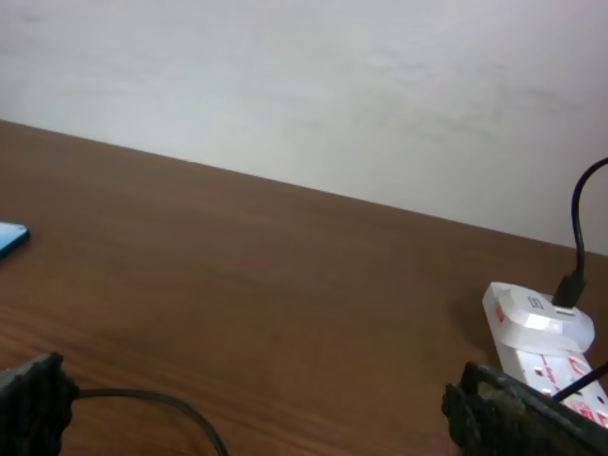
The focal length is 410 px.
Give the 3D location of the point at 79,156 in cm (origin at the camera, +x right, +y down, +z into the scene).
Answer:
(-34.0, -10.8, 58.9)

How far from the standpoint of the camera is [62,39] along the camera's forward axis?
0.587 metres

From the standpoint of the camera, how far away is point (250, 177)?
63.0cm

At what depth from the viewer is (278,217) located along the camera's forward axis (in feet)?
1.759

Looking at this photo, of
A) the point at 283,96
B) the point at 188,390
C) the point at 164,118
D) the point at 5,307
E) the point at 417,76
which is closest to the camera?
the point at 188,390

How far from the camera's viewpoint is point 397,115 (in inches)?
22.35

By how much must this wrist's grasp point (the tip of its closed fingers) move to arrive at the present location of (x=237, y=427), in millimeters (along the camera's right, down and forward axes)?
(-34, 96, 171)

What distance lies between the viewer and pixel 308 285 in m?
0.417

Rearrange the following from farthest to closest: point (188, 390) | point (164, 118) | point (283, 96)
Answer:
point (164, 118) → point (283, 96) → point (188, 390)

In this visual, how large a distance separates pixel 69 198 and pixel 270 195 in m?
0.263

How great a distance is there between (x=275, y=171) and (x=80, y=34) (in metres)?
0.356

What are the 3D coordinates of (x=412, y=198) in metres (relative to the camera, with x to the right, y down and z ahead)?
(0.156, -0.044, 0.618)

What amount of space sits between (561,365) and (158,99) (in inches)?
23.04

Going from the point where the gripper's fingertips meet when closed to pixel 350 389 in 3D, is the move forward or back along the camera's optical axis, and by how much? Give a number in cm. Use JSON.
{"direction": "forward", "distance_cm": 21.8}

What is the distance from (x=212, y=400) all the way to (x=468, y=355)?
0.742ft

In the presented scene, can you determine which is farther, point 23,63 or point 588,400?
point 23,63

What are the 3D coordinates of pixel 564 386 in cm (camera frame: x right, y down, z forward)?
(19.3, 11.9, 32.4)

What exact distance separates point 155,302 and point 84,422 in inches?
4.79

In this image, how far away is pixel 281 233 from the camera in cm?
50.1

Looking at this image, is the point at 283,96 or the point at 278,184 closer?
the point at 283,96

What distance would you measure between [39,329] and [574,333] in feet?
1.369

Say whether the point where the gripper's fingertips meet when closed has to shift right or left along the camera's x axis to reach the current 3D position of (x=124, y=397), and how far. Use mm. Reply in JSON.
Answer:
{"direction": "left", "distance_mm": 112}

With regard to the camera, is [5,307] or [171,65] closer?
[5,307]

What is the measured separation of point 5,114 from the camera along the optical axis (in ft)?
2.161

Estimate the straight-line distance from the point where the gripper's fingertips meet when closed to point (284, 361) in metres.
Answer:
0.240

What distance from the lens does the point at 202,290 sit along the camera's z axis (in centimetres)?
37.8

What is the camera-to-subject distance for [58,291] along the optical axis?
13.33 inches
